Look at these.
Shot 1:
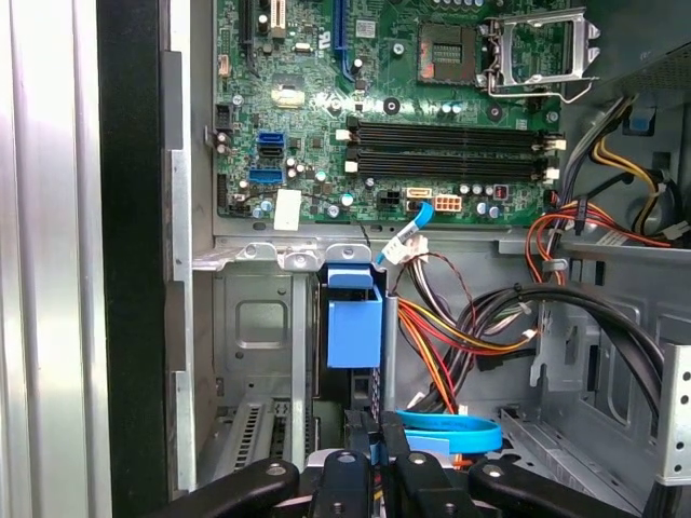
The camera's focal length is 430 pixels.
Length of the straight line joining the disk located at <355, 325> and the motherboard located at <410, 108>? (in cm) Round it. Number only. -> 19
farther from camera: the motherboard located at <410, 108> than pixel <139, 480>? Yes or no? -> yes
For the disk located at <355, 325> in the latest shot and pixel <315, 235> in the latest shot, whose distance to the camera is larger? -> pixel <315, 235> in the latest shot
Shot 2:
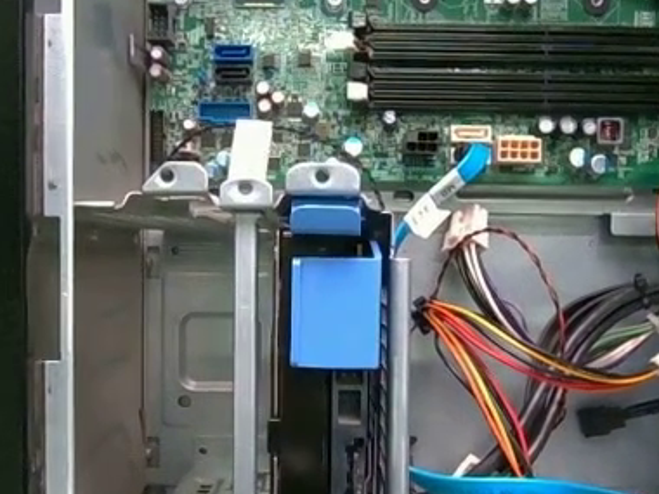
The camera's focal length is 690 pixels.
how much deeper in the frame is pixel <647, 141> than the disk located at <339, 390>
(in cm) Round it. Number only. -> 14
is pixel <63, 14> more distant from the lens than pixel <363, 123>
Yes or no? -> no
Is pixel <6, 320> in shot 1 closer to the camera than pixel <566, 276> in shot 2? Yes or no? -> yes
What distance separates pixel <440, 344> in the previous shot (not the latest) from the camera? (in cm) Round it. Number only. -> 31
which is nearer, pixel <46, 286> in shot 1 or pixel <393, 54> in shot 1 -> pixel <46, 286> in shot 1
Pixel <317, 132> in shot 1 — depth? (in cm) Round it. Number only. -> 29
